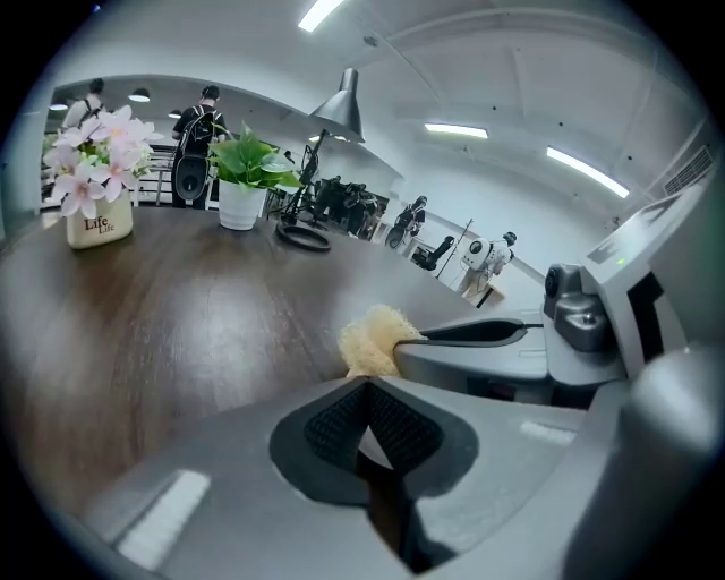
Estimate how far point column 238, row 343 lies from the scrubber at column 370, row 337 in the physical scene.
About 11.1 cm.

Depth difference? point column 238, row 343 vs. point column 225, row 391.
Looks like 3.4 cm.

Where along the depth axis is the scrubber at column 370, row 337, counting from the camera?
Maybe 12.9 cm.

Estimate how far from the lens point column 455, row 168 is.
Maybe 318.8 cm.

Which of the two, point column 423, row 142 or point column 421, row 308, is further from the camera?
Point column 423, row 142 is deeper.

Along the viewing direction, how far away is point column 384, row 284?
Roughly 38.1 cm.

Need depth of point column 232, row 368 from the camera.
Maybe 10.3 cm.

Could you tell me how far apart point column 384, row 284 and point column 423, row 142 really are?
I'd say 516.1 cm.

